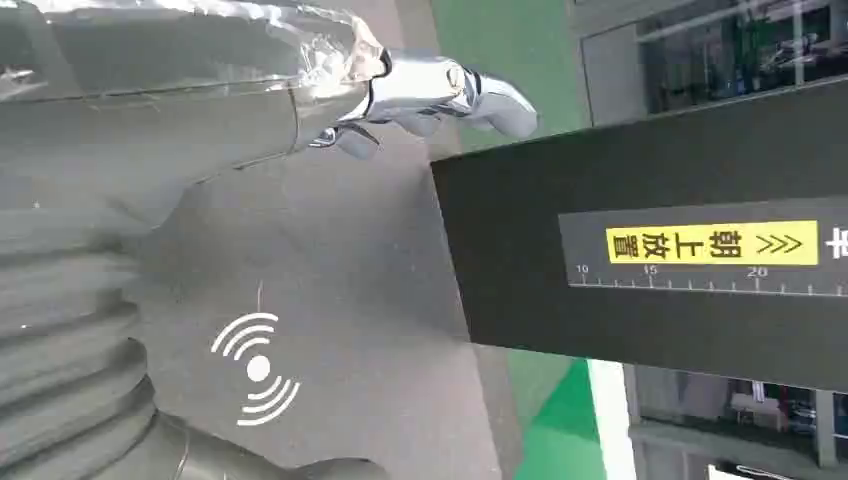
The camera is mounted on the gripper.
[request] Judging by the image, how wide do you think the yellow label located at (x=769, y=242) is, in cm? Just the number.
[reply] 2
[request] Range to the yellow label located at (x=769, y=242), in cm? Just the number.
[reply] 20
